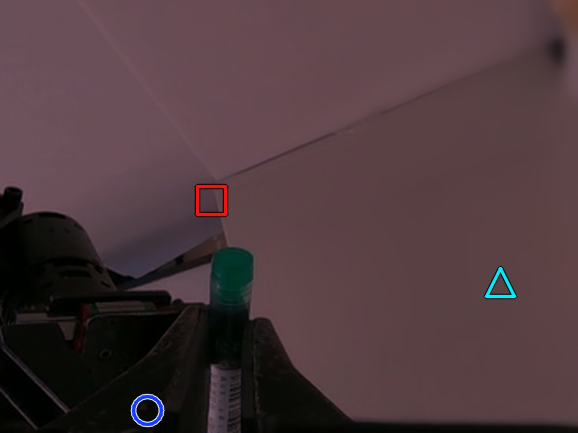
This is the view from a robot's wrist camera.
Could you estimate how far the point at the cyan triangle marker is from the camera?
about 816 millimetres
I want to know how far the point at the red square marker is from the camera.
about 1105 millimetres
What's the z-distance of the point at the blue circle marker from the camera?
about 84 millimetres
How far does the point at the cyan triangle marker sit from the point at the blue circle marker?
about 791 millimetres
